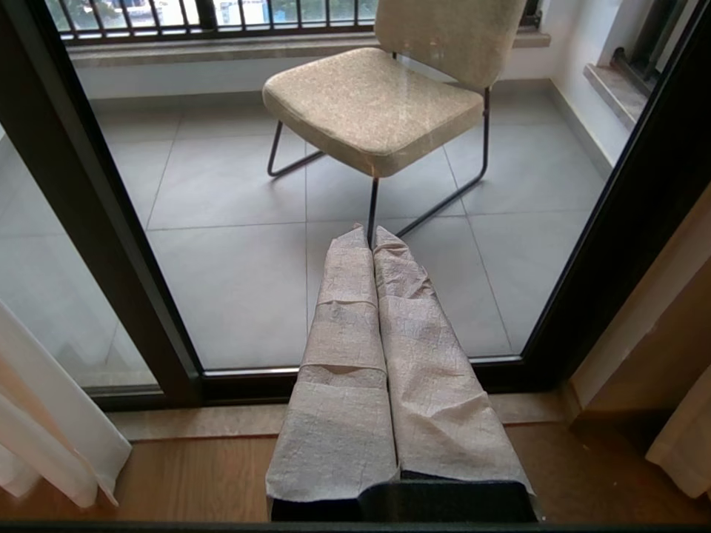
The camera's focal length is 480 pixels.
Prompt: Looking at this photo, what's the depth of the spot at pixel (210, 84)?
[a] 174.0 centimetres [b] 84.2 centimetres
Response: [a]

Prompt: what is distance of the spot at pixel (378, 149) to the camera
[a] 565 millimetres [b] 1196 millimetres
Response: [b]

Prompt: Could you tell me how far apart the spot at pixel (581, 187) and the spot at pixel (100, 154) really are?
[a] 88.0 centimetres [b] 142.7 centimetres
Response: [b]

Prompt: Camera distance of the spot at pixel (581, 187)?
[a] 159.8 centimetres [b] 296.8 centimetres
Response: [a]

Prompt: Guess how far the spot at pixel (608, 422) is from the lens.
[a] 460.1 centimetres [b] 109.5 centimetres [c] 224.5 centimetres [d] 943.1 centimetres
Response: [b]

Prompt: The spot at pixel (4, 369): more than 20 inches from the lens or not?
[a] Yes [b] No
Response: [a]

